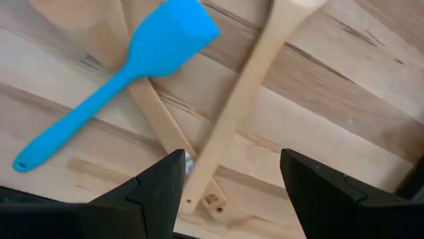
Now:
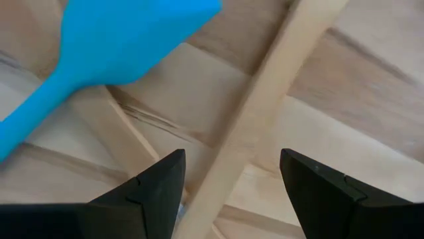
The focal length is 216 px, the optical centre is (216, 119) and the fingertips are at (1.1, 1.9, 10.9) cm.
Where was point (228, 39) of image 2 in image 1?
[224, 50]
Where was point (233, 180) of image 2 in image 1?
[226, 147]
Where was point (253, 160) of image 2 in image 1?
[241, 132]
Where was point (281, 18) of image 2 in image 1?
[256, 36]
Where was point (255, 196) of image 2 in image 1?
[243, 160]
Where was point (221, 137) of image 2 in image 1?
[217, 116]
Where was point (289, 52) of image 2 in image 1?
[261, 58]
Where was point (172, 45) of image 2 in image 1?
[191, 54]
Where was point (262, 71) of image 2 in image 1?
[244, 70]
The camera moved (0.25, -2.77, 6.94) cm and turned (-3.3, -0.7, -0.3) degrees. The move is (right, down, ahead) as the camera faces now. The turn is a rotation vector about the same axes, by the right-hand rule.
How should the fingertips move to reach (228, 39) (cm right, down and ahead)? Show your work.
Match in image 1: (224, 50)
Lens distortion: small
With the camera's turn undone = (224, 50) rotated by (3.3, 0.7, 0.3) degrees = (227, 36)
Disparity in y = 36 - 39 = -3 px, too small to triangulate
Estimated depth ≈ 11.7 cm
Right of the camera = (x - centre x) × depth / focal length = (228 - 216) × 11.7 / 216 = 0.6 cm
Down from the camera = (y - centre y) × depth / focal length = (39 - 119) × 11.7 / 216 = -4.3 cm
From the fingertips = (right, down, depth) - fingertips = (0.6, -4.3, 11.7) - (1.1, 1.9, 10.9) = (-0.5, -6.2, 0.8) cm
Between the fingers? no
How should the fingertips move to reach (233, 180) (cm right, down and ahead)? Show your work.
Match in image 1: (226, 147)
Lens distortion: small
With the camera's turn undone = (226, 147) rotated by (3.3, 0.7, 0.3) degrees = (228, 135)
Disparity in y = 135 - 180 = -45 px
Pixels from centre = 135 - 119 = 16 px
Depth = (focal length × move down - pixels from centre × move ahead) / disparity = (216 × (-2.77) - 16 × 6.94) / (-45) = (-598.32 - 111.04) / (-45) = -709.36 / (-45) = 15.8 cm
Right of the camera = (x - centre x) × depth / focal length = (233 - 216) × 15.8 / 216 = 1.2 cm
Down from the camera = (y - centre y) × depth / focal length = (180 - 119) × 15.8 / 216 = 4.5 cm
From the fingertips = (right, down, depth) - fingertips = (1.2, 4.5, 15.8) - (1.1, 1.9, 10.9) = (0.1, 2.6, 4.9) cm
Between the fingers? no
